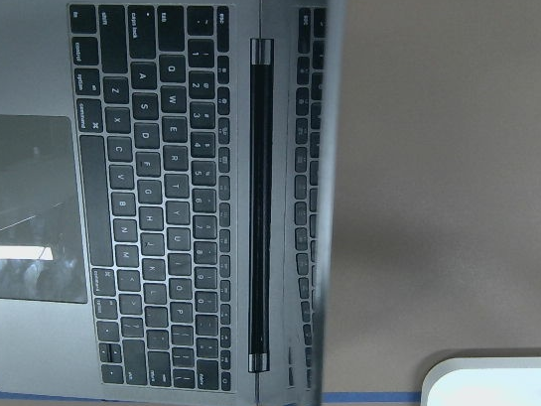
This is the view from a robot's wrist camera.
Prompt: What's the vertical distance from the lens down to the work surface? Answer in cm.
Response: ~29.9 centimeters

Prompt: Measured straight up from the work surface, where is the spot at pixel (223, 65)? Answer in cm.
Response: ~0.0 centimeters

